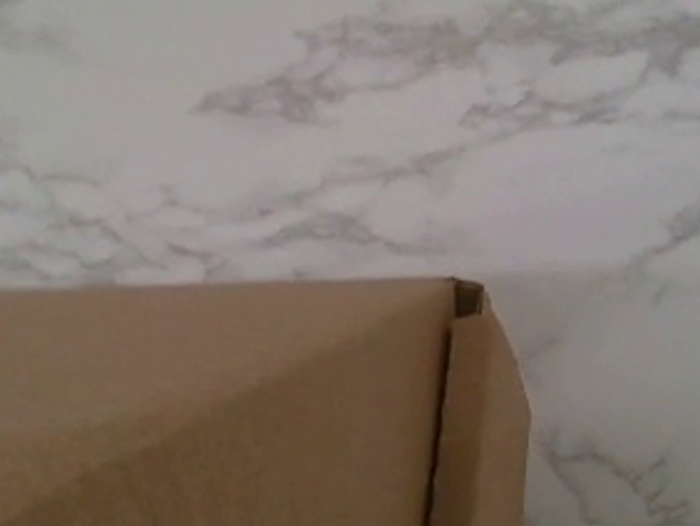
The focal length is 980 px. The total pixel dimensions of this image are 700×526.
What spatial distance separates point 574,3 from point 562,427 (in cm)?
18.4

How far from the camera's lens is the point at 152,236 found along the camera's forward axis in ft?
1.16

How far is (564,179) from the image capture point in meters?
0.31

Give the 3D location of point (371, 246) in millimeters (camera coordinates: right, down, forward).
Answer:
(7, -5, 319)

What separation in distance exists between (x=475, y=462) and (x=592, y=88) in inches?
7.95

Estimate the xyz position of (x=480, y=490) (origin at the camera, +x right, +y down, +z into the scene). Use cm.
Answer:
(2.3, 4.0, 17.2)

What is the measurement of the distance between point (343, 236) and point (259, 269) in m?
0.03

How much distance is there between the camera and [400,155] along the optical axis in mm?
343

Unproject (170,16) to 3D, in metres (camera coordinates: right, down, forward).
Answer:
(-0.084, -0.116, 0.453)

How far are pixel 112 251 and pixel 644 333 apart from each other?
0.19m

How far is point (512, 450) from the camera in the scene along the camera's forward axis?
0.21 m

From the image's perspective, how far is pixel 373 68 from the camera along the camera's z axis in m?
0.38

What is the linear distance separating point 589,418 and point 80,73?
293 millimetres

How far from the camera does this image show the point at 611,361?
0.873 ft

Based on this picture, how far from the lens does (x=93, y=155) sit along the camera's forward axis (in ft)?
1.31

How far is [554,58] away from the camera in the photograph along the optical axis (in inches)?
13.90

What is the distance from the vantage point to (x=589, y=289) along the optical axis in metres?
0.28
